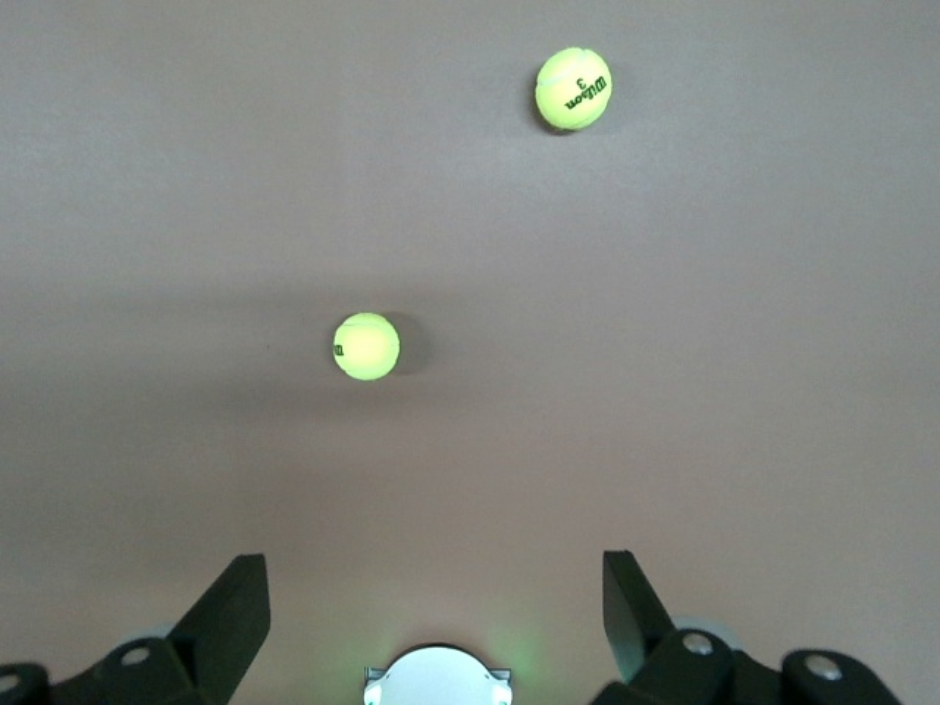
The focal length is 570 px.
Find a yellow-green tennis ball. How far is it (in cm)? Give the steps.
Location: (573, 84)
Endpoints: (536, 82), (610, 95)
Size in the image = sqrt((610 - 536)^2 + (95 - 82)^2) = 75 px
Actual size: about 6.7 cm
Distance = focal length * actual size / size in the image = 570 * 6.7 / 75 = 50.9 cm
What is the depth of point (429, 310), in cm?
60.8
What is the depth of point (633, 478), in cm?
65.7
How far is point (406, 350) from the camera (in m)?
0.619
